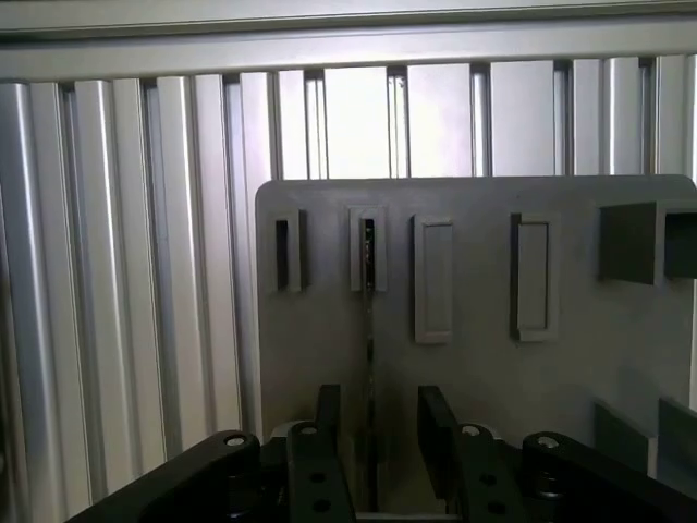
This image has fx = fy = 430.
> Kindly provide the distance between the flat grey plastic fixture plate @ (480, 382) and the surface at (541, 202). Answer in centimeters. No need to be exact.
9 cm
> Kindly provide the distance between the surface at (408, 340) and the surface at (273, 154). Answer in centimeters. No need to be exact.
11 cm
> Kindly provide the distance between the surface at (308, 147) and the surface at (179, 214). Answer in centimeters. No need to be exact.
7 cm
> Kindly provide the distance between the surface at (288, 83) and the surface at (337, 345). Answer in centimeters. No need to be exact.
13 cm
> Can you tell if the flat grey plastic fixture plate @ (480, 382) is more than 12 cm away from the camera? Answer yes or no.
Yes
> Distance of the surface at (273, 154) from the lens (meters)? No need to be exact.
0.21 m
